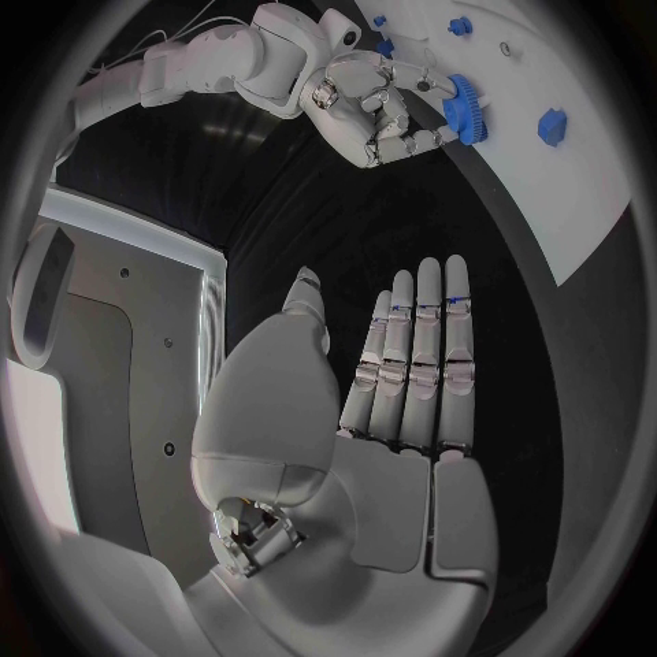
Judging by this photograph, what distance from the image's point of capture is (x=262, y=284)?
1.056 m

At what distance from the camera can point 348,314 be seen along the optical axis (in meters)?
0.653

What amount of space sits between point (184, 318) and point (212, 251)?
577 millimetres

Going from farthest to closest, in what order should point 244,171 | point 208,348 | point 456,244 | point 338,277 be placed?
point 208,348 > point 244,171 > point 338,277 > point 456,244

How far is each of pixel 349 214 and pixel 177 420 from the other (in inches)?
57.62

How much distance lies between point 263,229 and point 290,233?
338 mm

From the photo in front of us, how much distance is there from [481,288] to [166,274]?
1875 mm

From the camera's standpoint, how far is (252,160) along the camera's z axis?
976mm

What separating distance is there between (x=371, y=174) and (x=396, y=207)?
0.617ft

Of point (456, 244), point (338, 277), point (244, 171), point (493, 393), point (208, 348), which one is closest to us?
point (493, 393)

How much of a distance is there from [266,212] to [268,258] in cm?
32.1

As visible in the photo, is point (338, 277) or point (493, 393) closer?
point (493, 393)

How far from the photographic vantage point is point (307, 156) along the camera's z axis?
36.54 inches

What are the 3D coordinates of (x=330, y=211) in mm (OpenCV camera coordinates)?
(-5, -414, 760)

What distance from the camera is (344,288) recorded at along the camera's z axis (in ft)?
2.216

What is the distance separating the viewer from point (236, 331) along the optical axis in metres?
1.238

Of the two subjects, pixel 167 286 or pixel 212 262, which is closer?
pixel 167 286

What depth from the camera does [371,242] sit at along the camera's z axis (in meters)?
0.620

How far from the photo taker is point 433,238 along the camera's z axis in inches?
19.07

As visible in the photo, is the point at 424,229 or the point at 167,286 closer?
the point at 424,229

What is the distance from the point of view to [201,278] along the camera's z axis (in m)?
1.326

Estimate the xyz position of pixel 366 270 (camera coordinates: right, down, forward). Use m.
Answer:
(0.118, -0.161, 0.623)

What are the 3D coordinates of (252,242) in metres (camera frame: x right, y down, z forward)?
(-0.568, -0.493, 1.212)
